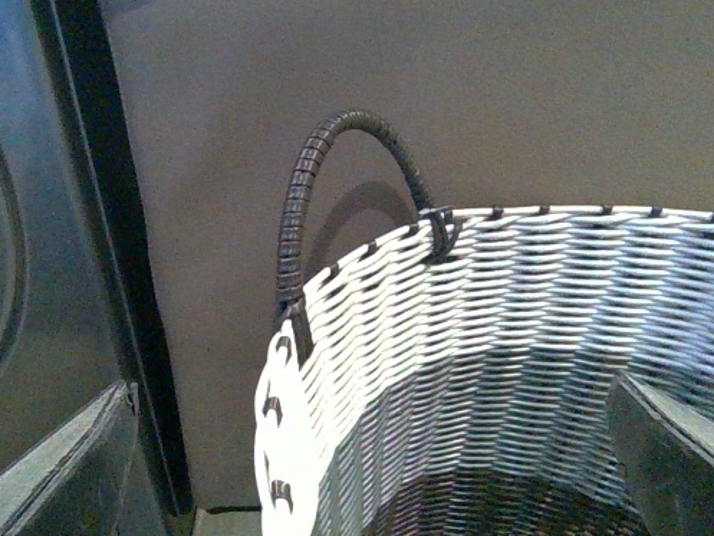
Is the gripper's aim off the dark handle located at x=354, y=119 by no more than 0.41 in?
nope
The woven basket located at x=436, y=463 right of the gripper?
yep
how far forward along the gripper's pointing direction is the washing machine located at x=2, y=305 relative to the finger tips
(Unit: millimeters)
roughly 272 mm
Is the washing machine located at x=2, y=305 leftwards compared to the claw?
yep
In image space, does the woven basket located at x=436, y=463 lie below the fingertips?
yep
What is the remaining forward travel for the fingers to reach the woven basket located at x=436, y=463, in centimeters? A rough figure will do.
roughly 26 cm
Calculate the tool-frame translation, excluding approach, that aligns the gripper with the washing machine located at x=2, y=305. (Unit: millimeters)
238 mm left / 169 mm down
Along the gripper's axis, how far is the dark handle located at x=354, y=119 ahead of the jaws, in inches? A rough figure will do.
roughly 9 in
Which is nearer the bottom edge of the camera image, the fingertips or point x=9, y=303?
the fingertips
